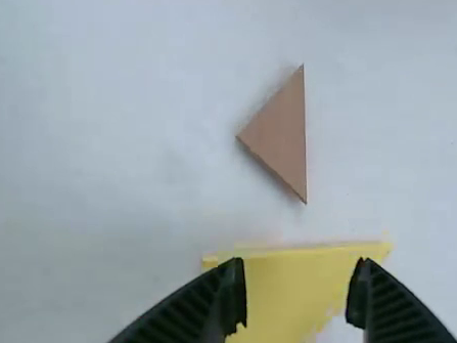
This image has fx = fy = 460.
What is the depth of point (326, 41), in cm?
16.7
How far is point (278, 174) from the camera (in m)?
0.163
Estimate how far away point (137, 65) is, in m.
0.167
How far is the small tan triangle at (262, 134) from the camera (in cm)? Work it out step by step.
True span ~ 2.4 cm
Edge pixels: (236, 135), (305, 134)
Span in the image = sqrt((305 - 236)**2 + (135 - 134)**2) = 69 px
Depth = focal length * true span / span in the image = 460 * 2.4 / 69 = 16.0 cm
